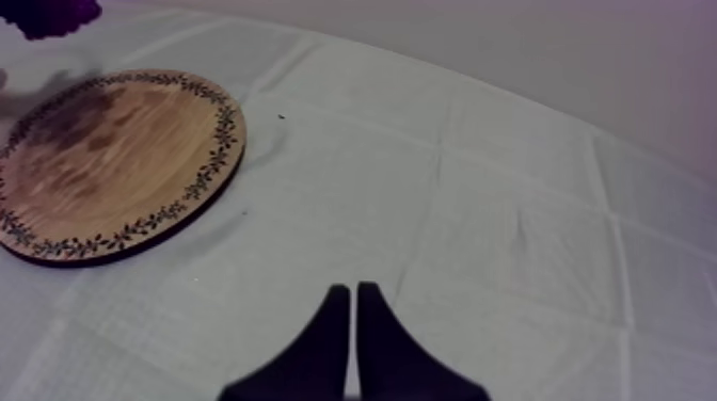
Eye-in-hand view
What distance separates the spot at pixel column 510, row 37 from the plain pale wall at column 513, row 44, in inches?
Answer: 0.4
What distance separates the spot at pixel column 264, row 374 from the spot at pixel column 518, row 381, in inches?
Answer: 10.4
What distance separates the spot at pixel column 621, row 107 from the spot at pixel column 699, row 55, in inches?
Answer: 6.7
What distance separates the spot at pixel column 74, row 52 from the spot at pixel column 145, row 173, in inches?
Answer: 12.1
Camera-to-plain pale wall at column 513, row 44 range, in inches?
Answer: 21.3
